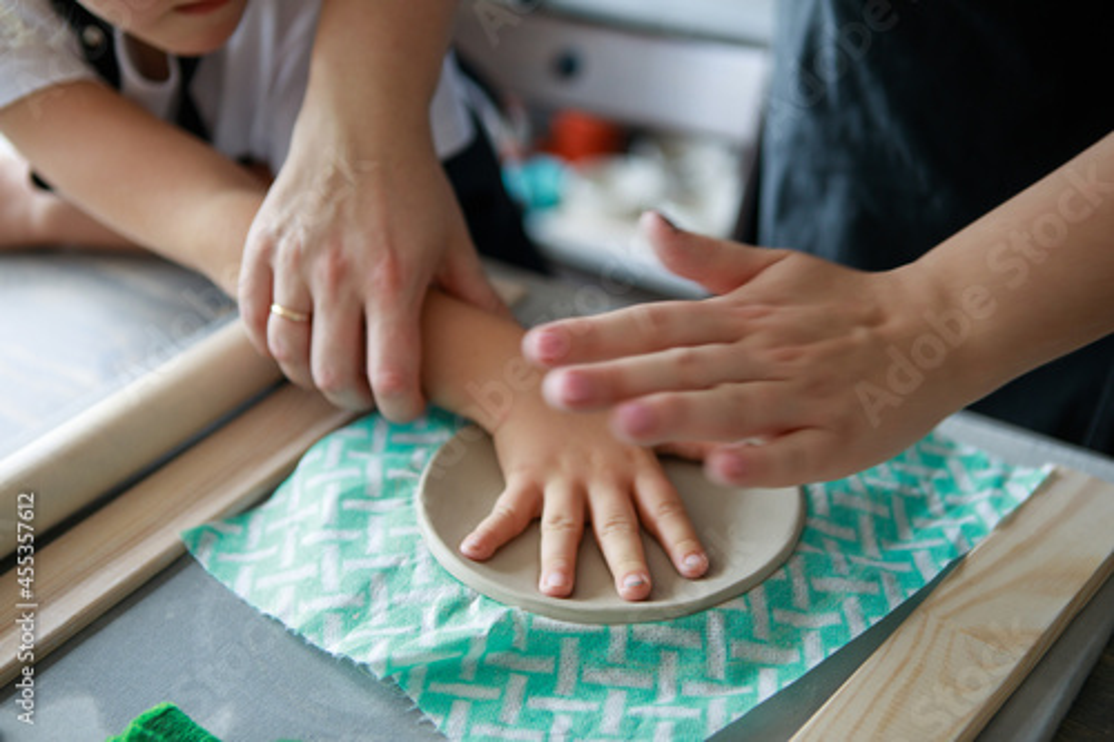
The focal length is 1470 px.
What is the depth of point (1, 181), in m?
0.840
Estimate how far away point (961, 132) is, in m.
0.724
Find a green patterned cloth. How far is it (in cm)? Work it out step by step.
Pixel: (587, 671)
Opposite edges: (226, 584), (1041, 477)
Apparent size = sqrt((1041 - 226)^2 + (584 - 477)^2) = 822 px
True size ≈ 31.9 cm
Distance from the camera = focal length * true size / apparent size = 1470 * 31.9 / 822 = 57.0 cm
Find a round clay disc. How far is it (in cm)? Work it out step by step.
Pixel: (595, 598)
Opposite edges: (417, 518), (787, 553)
Apparent size = sqrt((787 - 417)^2 + (553 - 518)^2) = 372 px
True size ≈ 15.0 cm
Distance from the camera = focal length * true size / apparent size = 1470 * 15.0 / 372 = 59.3 cm
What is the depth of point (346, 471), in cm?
62.9
